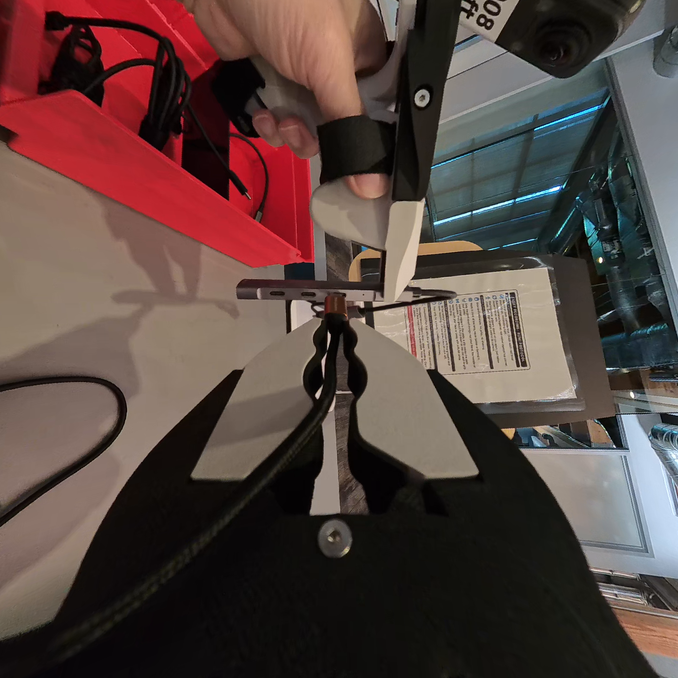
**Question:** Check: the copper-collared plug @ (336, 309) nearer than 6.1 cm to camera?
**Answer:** no

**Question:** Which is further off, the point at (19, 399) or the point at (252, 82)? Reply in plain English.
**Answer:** Measured from the camera, the farther of the point at (19, 399) and the point at (252, 82) is the point at (19, 399).

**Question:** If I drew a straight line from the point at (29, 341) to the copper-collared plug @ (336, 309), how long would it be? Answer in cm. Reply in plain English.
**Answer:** Between the point at (29, 341) and the copper-collared plug @ (336, 309), the distance is 23.4 cm.

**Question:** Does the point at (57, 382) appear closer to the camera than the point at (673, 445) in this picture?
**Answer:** yes

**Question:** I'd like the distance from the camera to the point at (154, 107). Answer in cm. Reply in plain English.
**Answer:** The depth of the point at (154, 107) is 24.0 cm.

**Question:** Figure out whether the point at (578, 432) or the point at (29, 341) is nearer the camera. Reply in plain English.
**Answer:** For the point at (29, 341) versus the point at (578, 432), closer to the camera is the point at (29, 341).

